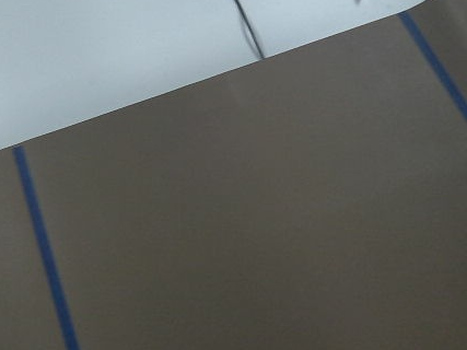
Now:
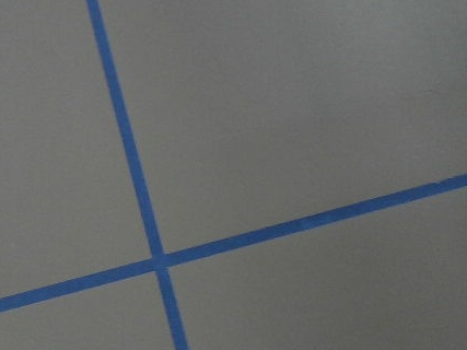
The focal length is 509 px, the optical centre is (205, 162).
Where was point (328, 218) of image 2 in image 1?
out of view
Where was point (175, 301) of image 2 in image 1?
out of view
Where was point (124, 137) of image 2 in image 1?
out of view
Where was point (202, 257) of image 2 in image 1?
out of view
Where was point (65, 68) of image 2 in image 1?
out of view
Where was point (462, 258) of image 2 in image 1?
out of view
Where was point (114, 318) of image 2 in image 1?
out of view
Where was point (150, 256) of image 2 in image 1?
out of view
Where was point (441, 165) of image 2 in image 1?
out of view
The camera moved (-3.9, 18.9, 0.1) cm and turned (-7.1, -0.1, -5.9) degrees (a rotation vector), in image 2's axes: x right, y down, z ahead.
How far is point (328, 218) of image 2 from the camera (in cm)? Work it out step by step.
Match in image 1: out of view, so can't triangulate
Depth by eye: about 39.8 cm
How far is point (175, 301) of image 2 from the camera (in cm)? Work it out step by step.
Match in image 1: out of view, so can't triangulate
Depth by eye: about 39.3 cm
